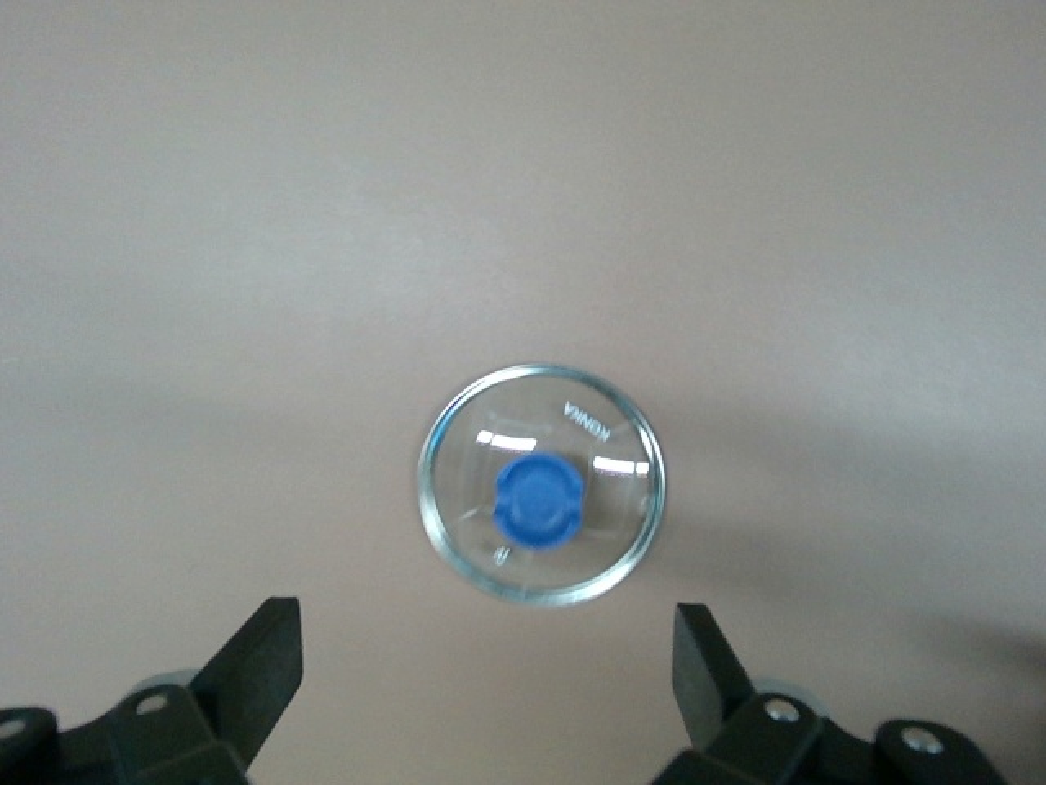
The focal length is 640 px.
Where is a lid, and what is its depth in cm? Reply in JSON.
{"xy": [541, 509], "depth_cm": 40.0}
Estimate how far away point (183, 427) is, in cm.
47.0
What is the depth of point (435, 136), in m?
0.44
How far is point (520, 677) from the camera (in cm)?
46.9
